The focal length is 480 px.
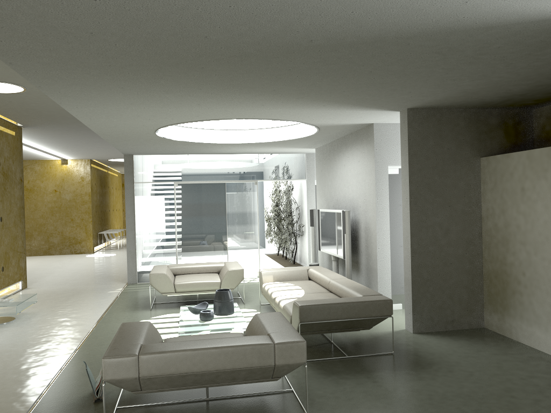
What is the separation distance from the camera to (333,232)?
315 inches

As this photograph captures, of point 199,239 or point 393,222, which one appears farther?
point 199,239

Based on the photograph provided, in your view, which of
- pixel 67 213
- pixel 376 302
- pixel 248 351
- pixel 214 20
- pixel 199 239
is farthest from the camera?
pixel 67 213

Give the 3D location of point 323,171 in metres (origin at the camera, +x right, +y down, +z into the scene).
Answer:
(0.94, -0.67, 9.28)

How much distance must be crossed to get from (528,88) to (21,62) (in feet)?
15.1

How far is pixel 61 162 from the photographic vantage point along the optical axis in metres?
16.4

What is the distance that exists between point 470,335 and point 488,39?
3.60m

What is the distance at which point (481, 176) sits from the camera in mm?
5872

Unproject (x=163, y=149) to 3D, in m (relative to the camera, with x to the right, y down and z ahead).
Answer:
(-2.16, -1.10, 9.17)

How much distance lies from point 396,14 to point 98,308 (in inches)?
259

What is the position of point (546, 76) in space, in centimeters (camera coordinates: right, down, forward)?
(246, -118, 433)

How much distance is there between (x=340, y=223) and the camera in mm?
7600

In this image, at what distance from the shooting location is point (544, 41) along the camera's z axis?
3.34 m

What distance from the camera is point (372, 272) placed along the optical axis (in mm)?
6937

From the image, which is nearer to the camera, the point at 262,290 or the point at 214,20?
the point at 214,20

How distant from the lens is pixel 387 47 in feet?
11.1

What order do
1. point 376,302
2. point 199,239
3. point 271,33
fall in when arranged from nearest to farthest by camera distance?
point 271,33 < point 376,302 < point 199,239

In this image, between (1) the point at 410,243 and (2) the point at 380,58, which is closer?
(2) the point at 380,58

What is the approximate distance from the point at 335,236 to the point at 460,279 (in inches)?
96.7

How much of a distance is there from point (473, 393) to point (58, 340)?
4715 millimetres

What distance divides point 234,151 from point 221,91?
5.33 meters

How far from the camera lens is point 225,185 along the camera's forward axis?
10.3m

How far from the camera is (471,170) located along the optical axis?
586 centimetres
